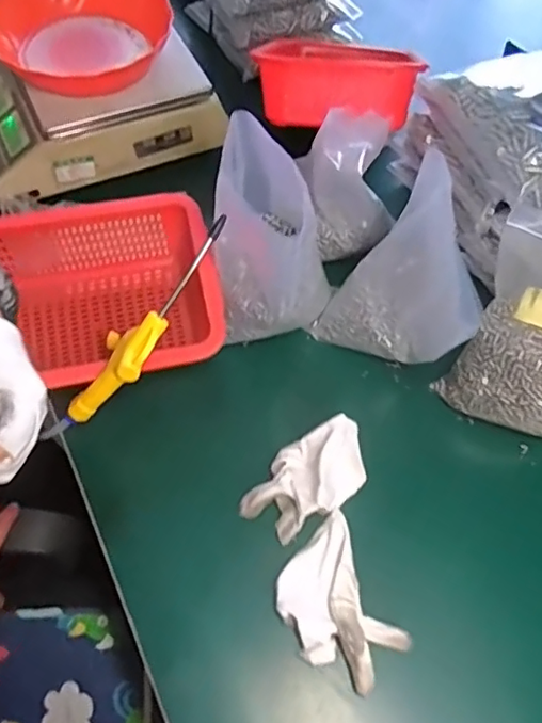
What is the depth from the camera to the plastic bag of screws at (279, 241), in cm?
63.7
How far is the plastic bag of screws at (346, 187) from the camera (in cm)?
67.9
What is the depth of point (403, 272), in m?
0.565
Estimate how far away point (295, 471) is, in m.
0.579
